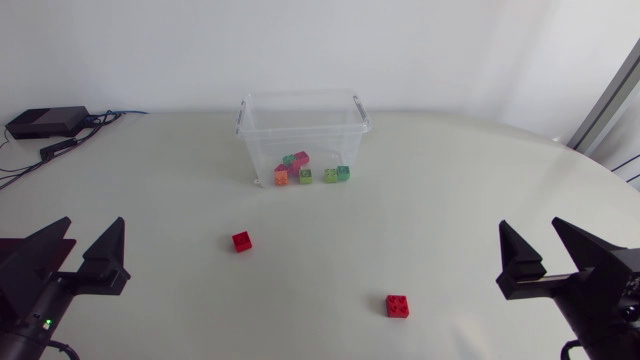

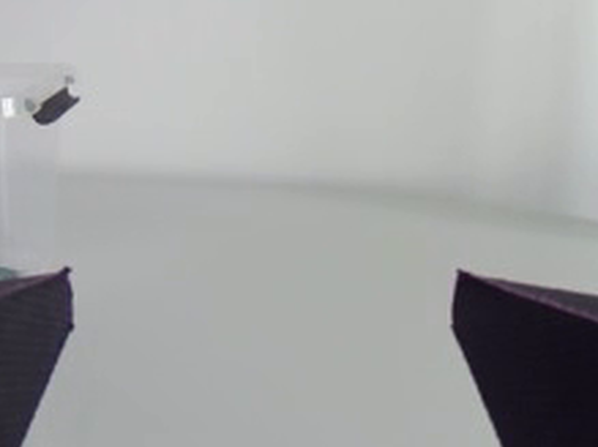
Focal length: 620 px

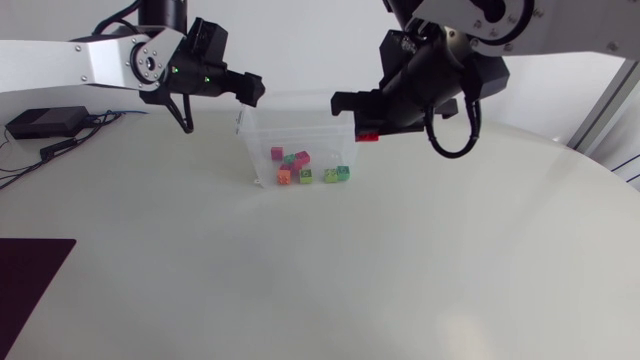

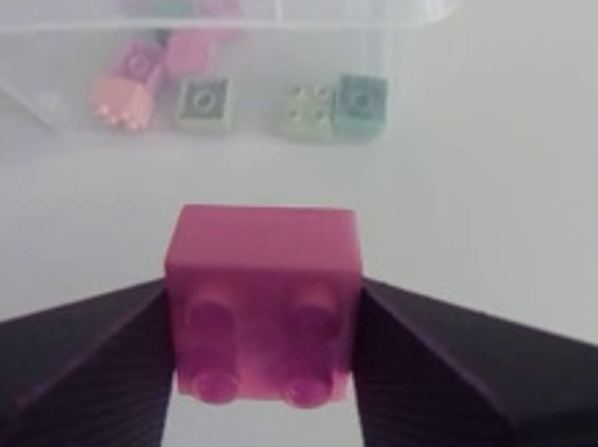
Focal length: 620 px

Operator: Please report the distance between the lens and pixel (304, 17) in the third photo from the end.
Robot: around 74.7 centimetres
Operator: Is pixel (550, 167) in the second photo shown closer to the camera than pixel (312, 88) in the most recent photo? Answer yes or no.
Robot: no
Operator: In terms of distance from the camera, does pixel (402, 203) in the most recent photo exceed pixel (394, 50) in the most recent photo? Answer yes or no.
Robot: yes
